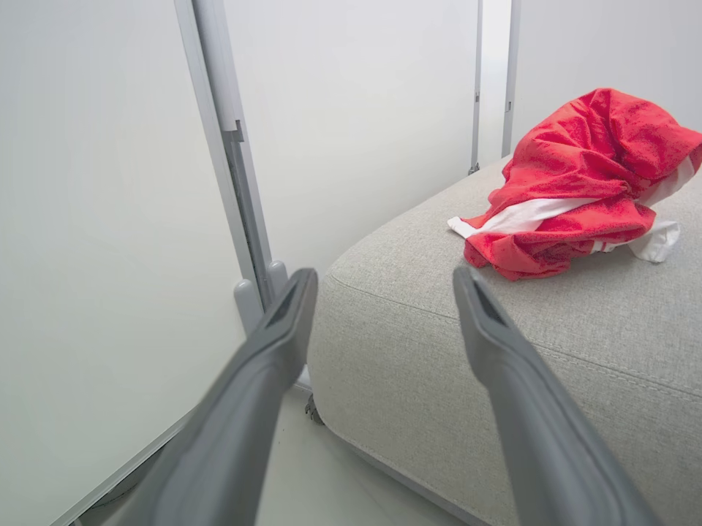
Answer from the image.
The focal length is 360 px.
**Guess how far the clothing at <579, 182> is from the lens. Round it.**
11 inches

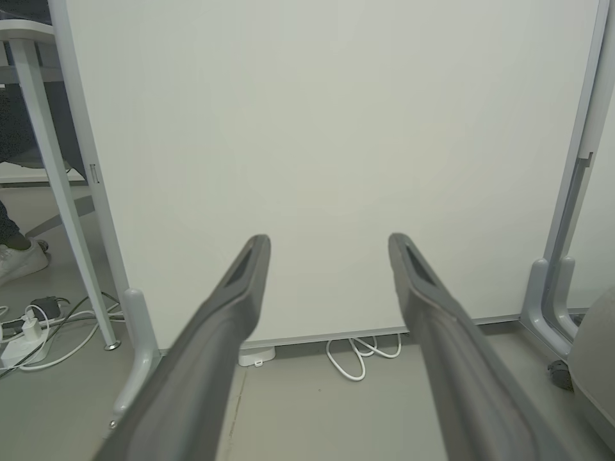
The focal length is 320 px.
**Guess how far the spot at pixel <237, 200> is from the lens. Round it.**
25 inches

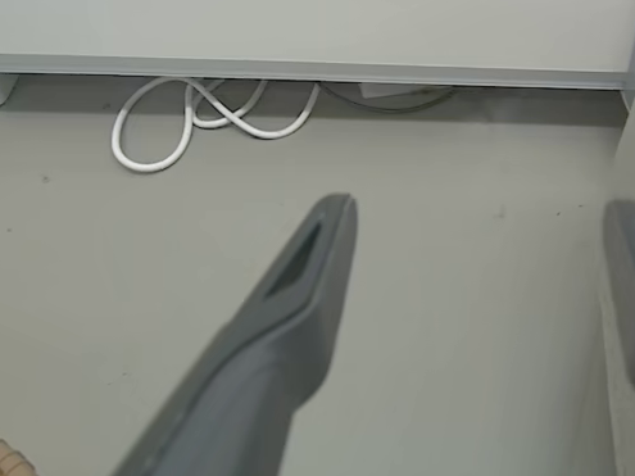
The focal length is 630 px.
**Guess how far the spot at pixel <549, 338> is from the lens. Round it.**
18 inches

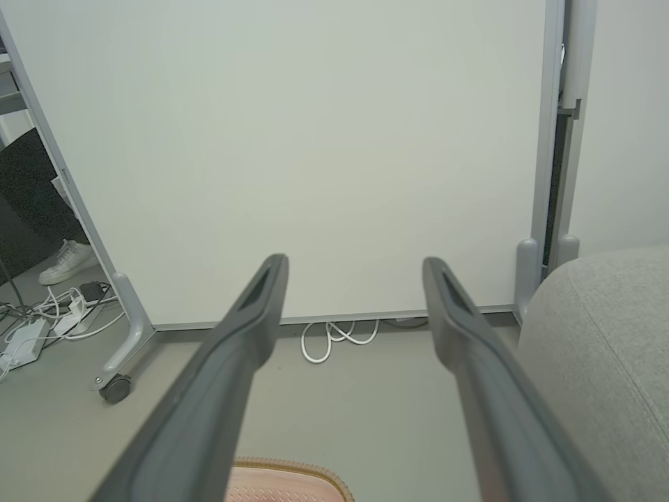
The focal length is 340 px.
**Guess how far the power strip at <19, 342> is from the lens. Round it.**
43 inches

